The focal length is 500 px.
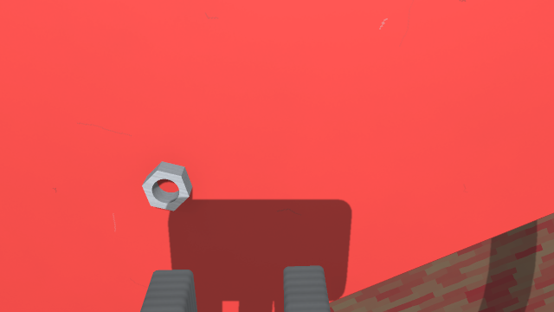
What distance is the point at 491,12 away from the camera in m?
0.17

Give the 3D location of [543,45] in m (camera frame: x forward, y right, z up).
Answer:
(0.178, 0.095, 0.039)

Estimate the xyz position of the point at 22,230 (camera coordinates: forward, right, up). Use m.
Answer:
(0.211, -0.108, -0.031)

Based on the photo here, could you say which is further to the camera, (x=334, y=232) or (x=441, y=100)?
(x=334, y=232)

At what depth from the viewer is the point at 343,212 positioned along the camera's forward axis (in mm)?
207

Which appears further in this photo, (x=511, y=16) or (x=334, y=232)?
(x=334, y=232)

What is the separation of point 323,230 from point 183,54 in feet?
0.30

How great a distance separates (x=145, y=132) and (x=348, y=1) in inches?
3.53

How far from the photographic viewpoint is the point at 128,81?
184mm

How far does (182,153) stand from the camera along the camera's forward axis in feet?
0.64

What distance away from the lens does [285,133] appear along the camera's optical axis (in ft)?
0.63

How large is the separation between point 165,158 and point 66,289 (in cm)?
8.2

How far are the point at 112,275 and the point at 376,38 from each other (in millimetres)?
150

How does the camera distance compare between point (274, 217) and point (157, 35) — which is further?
point (274, 217)

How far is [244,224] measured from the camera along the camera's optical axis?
0.688 ft

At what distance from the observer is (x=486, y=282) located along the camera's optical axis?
1.28 meters

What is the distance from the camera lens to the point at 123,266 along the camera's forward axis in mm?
219

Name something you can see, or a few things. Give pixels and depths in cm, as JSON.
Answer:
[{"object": "nut", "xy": [164, 196], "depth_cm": 20.0}]
